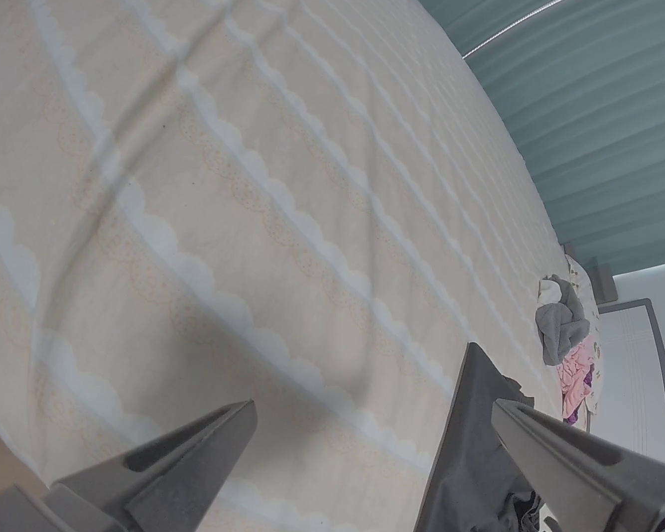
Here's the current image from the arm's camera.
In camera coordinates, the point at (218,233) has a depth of 5.7 inches.
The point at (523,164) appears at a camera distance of 35.4 inches.
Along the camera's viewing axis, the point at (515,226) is 20.0 inches out.
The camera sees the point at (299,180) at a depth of 7.4 inches.
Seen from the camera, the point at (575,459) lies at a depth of 1.4 inches.
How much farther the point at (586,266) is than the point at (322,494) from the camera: 45.8 inches.
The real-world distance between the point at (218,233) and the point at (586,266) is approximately 85.2 inches.
